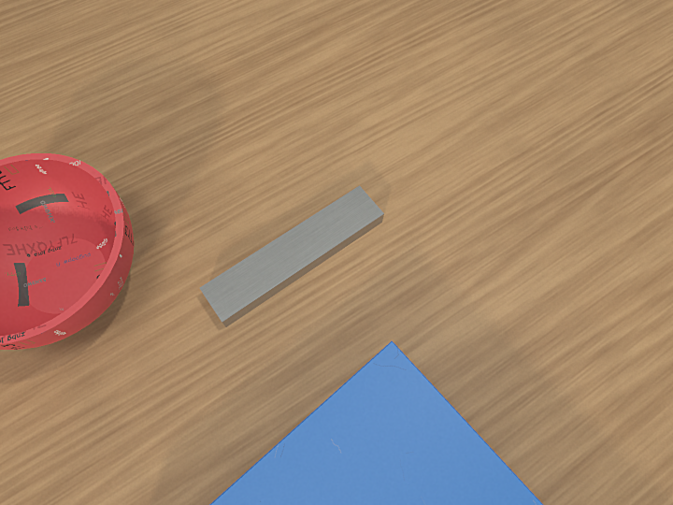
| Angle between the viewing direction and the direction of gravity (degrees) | 24° |
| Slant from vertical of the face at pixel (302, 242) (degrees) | 90° |
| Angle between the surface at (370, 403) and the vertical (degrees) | 90° |
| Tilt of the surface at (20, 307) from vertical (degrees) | 52° |
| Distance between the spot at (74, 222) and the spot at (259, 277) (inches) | 4 inches |
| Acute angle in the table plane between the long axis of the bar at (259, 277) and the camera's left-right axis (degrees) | 37° |
